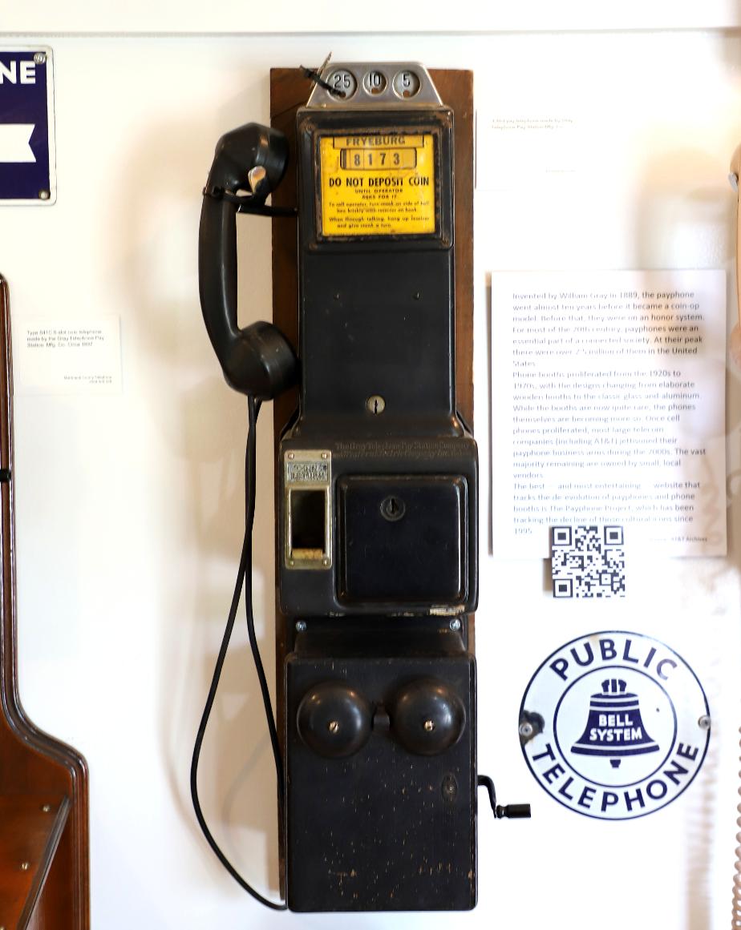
### In the real world, how wide is the informational wall placard at pixel (609, 408)? Use millimeters. Answer in JSON.
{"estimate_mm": 217}

### What's the overall length of the vintage payphone? Use millimeters. Answer in JSON.
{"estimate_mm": 678}

### How wide does the vintage payphone measure? Use millimeters. Answer in JSON.
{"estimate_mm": 179}

### What's the 3D distance the informational wall placard at pixel (609, 408) to the vintage payphone at pixel (362, 493)? Use millimeters. Answer in JSON.
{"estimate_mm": 297}

### What's the distance from my viewpoint to the vintage payphone? Use millimeters. Answer in JSON.
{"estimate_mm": 1001}

